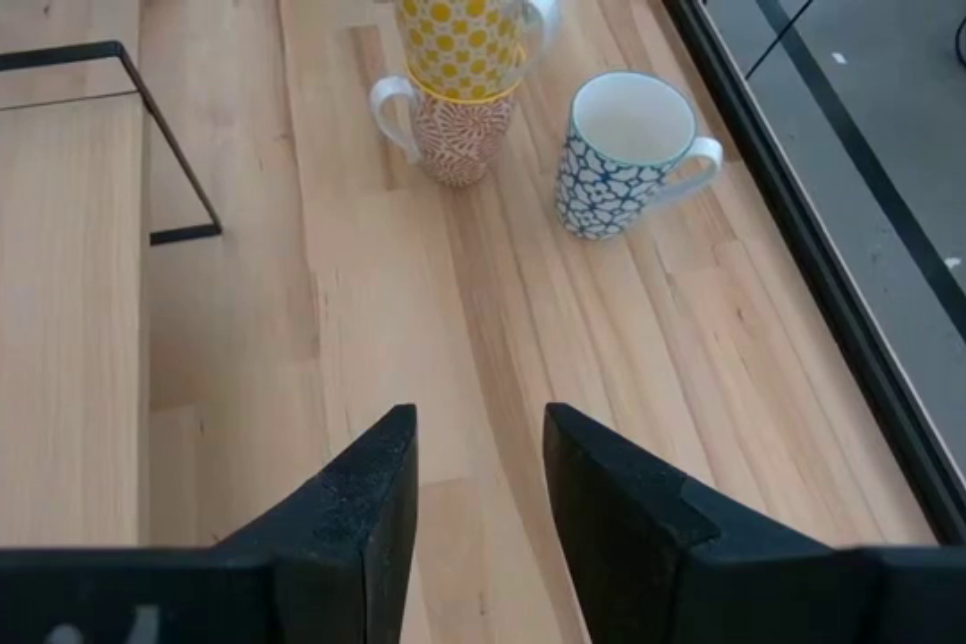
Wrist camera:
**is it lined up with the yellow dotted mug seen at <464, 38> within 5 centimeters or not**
no

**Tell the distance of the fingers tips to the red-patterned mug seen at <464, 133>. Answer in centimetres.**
35.7

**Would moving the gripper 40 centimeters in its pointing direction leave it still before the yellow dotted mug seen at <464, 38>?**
no

